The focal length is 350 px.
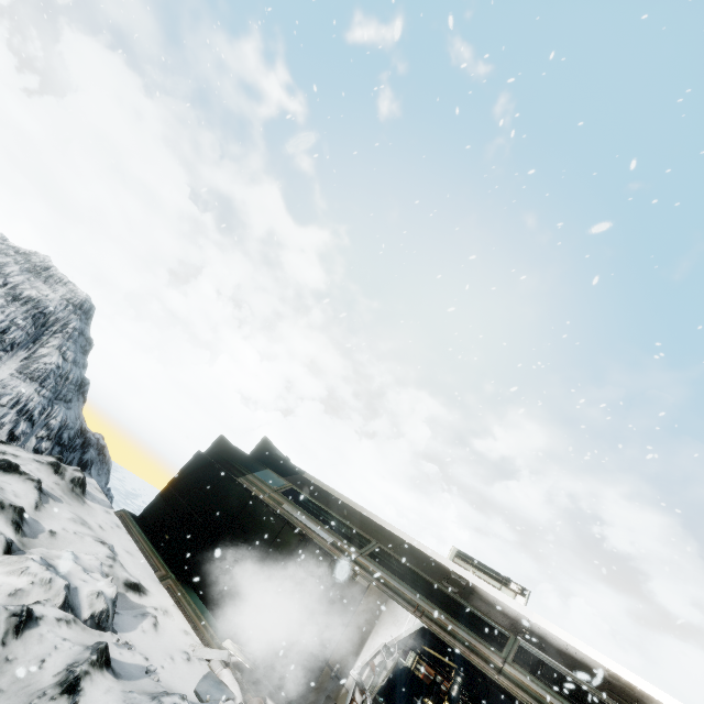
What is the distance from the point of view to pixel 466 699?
11.2m

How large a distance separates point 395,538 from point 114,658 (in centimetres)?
752

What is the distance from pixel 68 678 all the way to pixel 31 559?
2241 millimetres

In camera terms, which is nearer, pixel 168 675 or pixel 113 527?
pixel 168 675

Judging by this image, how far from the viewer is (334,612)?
7898mm

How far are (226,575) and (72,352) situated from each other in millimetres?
9887

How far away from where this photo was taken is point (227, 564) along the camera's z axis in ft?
30.8

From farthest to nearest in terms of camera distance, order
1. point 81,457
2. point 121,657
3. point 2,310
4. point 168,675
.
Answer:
point 81,457, point 2,310, point 168,675, point 121,657

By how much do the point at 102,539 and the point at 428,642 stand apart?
12011mm

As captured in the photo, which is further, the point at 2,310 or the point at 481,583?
the point at 2,310

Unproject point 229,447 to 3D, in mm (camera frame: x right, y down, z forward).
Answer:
(-4813, 3734, 13812)

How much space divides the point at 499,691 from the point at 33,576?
14172mm

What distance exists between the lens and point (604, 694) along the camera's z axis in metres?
6.32

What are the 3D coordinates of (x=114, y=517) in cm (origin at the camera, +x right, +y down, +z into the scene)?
(-727, 508, 1080)

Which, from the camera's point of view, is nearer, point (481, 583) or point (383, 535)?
point (481, 583)

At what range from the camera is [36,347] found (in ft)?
39.1

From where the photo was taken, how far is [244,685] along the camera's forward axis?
6734 millimetres

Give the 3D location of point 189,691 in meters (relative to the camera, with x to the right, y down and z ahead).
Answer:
(-2.74, 5.73, 5.94)

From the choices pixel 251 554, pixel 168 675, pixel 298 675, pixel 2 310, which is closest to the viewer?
pixel 168 675

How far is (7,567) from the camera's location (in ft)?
17.7

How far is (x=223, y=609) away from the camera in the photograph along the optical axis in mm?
8586

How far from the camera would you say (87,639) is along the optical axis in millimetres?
5324

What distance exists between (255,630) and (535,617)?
6829 mm
